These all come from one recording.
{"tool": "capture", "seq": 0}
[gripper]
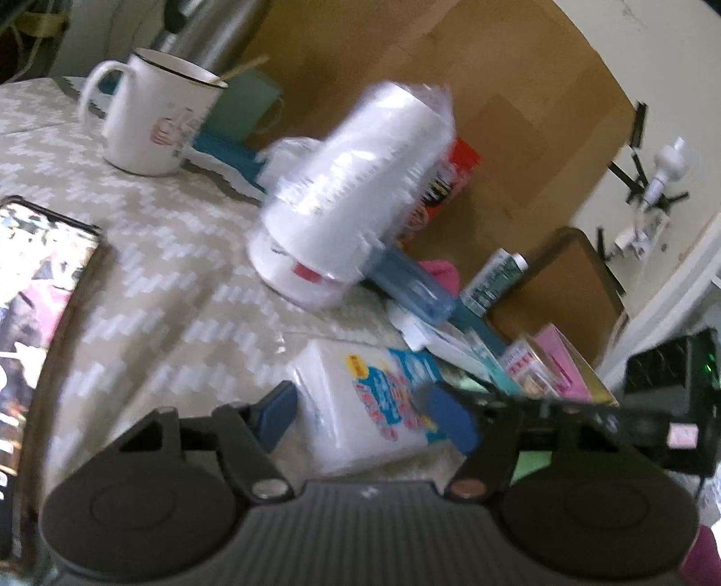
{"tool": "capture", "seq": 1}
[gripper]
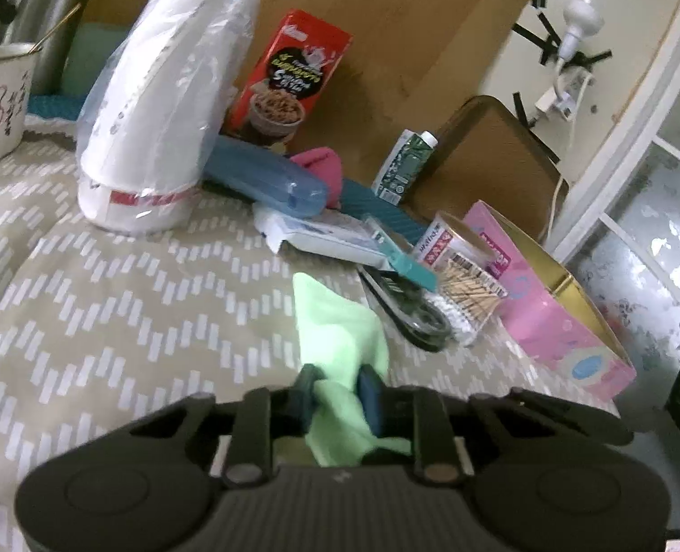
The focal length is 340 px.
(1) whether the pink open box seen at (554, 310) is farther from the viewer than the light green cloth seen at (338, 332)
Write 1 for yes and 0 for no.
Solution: 1
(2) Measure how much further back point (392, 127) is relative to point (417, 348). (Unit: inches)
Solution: 11.2 inches
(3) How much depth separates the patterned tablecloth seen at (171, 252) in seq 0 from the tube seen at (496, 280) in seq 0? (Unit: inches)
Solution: 15.1 inches
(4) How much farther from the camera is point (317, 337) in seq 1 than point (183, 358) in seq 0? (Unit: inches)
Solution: 1.1 inches
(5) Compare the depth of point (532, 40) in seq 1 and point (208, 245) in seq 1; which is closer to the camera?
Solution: point (208, 245) in seq 1
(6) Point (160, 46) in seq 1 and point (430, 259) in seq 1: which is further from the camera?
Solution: point (430, 259) in seq 1
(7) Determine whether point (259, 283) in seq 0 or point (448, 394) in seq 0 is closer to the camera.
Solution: point (448, 394) in seq 0
